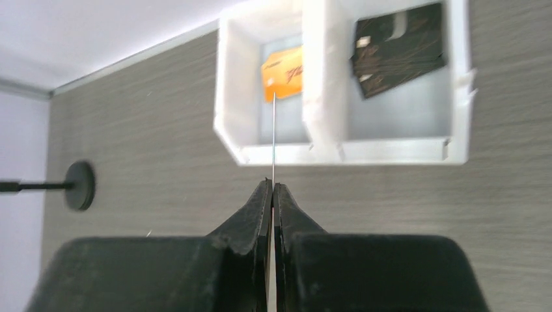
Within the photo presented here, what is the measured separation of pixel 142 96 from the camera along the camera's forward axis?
52.1 cm

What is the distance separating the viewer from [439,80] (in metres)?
0.273

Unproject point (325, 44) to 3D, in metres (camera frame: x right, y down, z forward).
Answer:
(0.044, -0.104, 0.259)

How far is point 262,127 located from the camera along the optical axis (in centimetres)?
37.5

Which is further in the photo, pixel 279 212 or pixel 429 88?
pixel 429 88

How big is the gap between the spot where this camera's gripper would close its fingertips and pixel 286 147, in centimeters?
16.2

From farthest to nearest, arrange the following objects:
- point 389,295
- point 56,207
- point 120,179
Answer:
1. point 56,207
2. point 120,179
3. point 389,295

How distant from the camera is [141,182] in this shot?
0.501 meters

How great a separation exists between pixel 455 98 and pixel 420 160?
0.212ft

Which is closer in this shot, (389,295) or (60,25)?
(389,295)

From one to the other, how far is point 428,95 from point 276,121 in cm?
17.5

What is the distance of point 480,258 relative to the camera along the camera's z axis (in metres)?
0.249

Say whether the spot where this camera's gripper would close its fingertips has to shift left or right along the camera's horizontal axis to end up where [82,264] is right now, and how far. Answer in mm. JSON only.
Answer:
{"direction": "left", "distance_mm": 19}

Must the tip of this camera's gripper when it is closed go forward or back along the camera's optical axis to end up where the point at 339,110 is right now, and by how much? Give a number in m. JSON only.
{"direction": "forward", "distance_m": 0.138}

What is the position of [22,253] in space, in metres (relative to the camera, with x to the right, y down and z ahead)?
(-0.648, 0.245, 0.709)

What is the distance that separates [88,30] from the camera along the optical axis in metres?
0.483

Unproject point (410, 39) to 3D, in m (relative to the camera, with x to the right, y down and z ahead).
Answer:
(0.136, -0.120, 0.287)

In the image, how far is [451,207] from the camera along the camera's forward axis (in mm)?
263

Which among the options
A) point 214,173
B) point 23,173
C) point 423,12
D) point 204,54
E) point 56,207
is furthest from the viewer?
point 23,173

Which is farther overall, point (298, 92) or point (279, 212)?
point (298, 92)

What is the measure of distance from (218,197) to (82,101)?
468 mm

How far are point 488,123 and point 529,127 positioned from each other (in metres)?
0.029

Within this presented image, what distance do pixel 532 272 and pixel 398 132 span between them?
0.160 metres

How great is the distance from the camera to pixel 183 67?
468mm

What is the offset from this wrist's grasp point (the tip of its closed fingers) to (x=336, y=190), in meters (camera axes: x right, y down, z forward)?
(0.070, 0.022, 0.171)

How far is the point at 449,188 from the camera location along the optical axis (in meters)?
0.265

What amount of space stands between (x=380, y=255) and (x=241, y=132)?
1.060 ft
